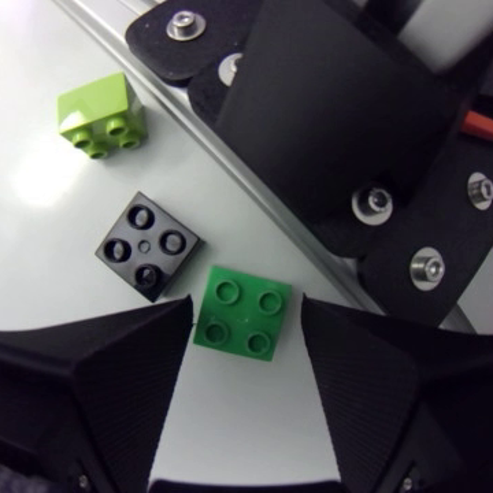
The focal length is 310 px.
Query: Suppose the picture is spun 180°: on which side of the dark green brick near [241, 308] does the black brick near [147, 245] land, left or right?
Result: Right.
Query: Which way do you tap the lime brick near [100, 112], right or left in this view, to close the gap between it and the dark green brick near [241, 308]?
Result: Right.
Query: Which of the black brick near [147, 245] or the lime brick near [100, 112] leaves more empty space between itself and the top of the image?
Result: The black brick.
